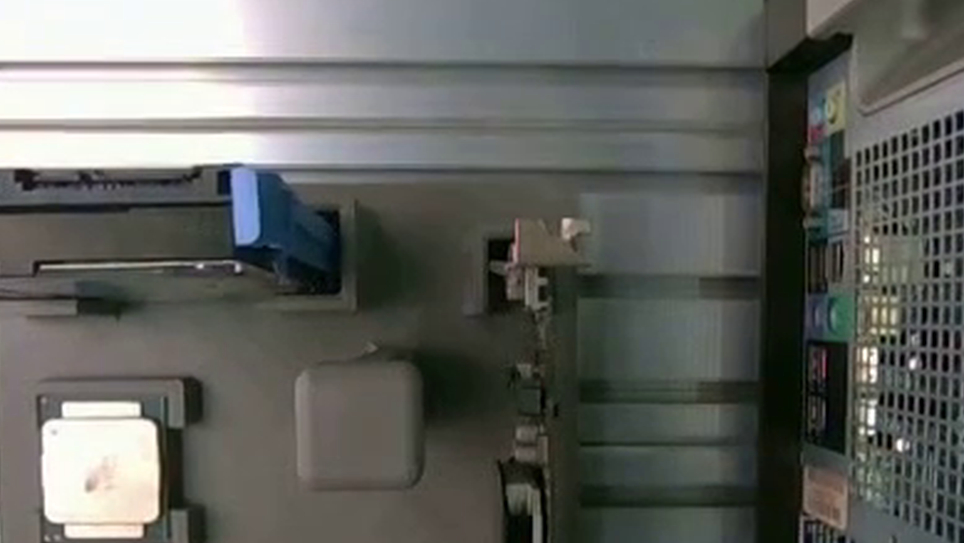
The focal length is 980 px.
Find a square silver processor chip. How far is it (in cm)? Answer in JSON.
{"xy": [100, 459], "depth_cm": 34.7}
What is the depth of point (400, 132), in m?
0.367
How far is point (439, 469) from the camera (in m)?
0.365
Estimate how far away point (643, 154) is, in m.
0.367
